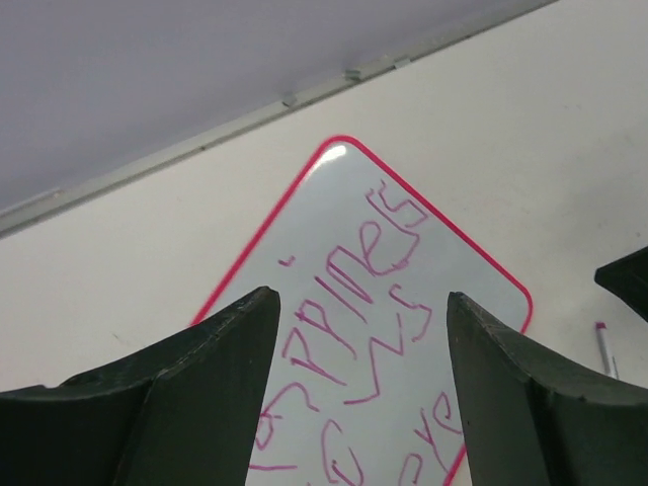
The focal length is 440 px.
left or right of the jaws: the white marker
right
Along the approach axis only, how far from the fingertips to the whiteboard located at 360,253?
15.4 centimeters
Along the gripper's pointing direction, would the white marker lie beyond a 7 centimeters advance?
yes
